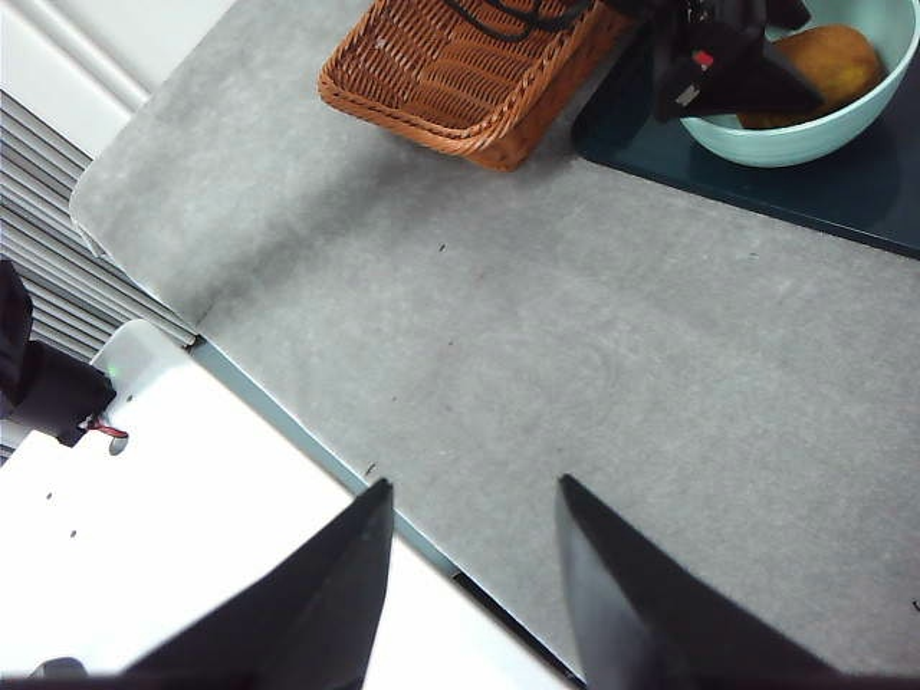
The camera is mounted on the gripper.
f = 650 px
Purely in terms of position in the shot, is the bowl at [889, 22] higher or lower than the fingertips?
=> higher
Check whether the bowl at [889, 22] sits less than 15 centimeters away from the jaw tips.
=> no
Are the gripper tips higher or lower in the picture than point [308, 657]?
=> higher
